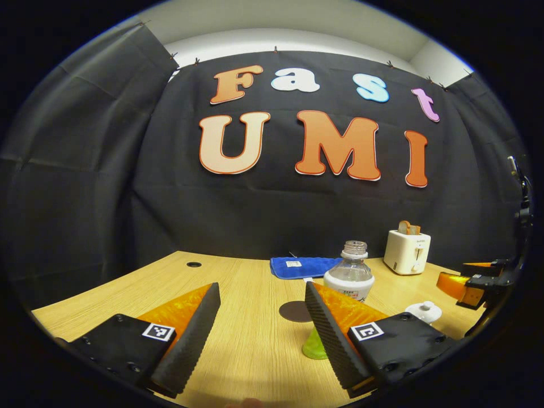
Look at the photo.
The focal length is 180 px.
(1) what is distance of the bottle @ x=350, y=275 to the camera
[inches] Round it.
Solution: About 7 inches from the camera.
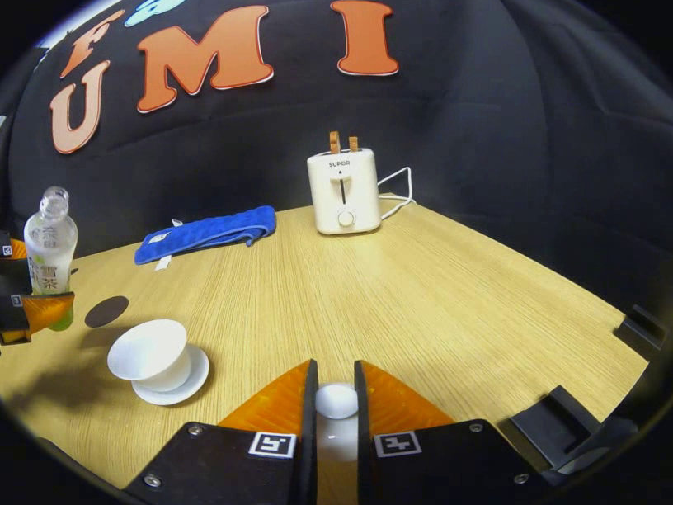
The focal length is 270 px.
(2) what is distance of the teacup lid @ x=336, y=400 to the camera
[inches] Round it.
Solution: About 4 inches from the camera.
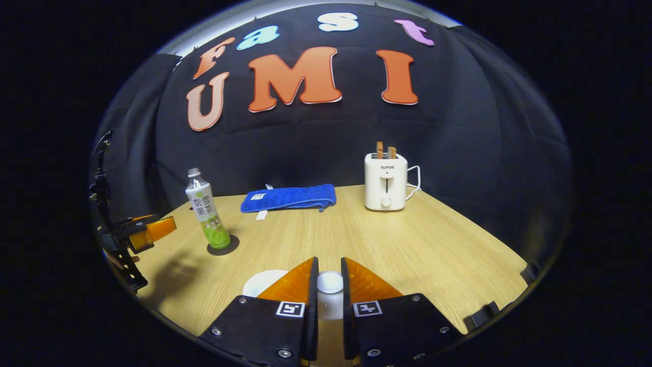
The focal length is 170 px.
(3) what is distance of the wooden table @ x=432, y=244 to the camera
[inches] Round it.
Solution: About 11 inches from the camera.
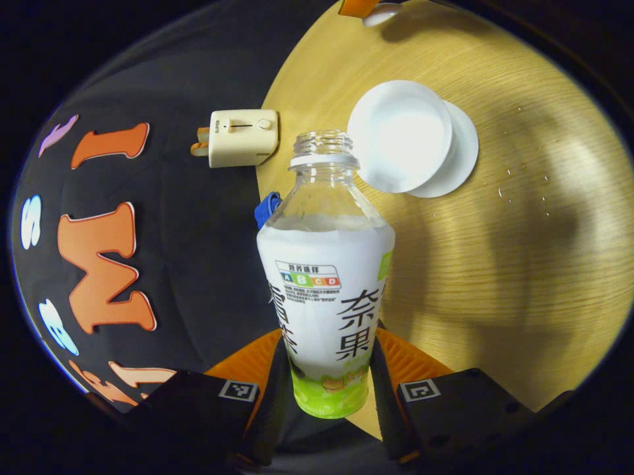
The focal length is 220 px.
(4) what is distance of point x=177, y=114 to the camera
[inches] Round it.
Solution: About 15 inches from the camera.
